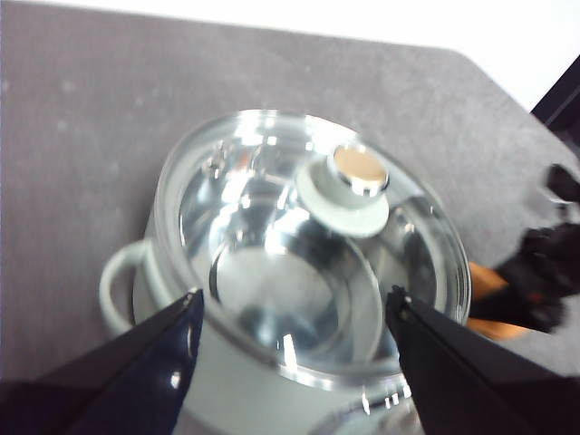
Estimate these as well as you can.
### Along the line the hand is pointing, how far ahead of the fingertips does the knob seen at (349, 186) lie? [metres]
0.135 metres

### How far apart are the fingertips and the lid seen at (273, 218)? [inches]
10.9 inches

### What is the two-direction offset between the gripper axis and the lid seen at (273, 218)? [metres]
0.023 metres to the left / 0.072 metres down

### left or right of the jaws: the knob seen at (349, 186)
Right

